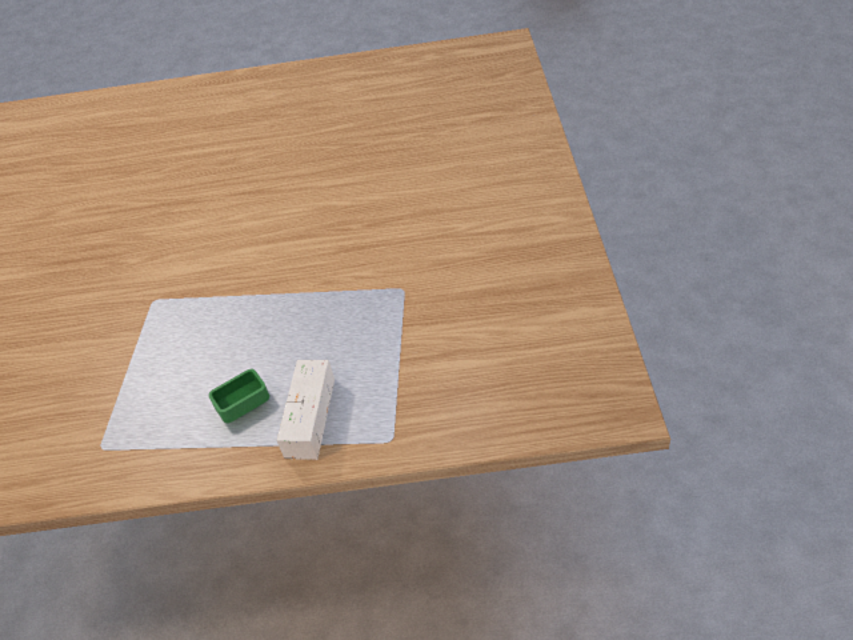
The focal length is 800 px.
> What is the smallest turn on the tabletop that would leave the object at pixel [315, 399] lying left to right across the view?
Around 85 deg.
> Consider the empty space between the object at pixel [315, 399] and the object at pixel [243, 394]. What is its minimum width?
Around 2 in.
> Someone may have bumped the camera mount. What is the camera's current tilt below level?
Around 48 deg.
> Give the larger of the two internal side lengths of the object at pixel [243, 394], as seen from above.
Around 3 in.
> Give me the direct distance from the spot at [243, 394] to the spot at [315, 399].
Around 6 in.
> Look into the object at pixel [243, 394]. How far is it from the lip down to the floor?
Around 1 in.
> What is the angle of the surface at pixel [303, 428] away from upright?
Around 90 deg.
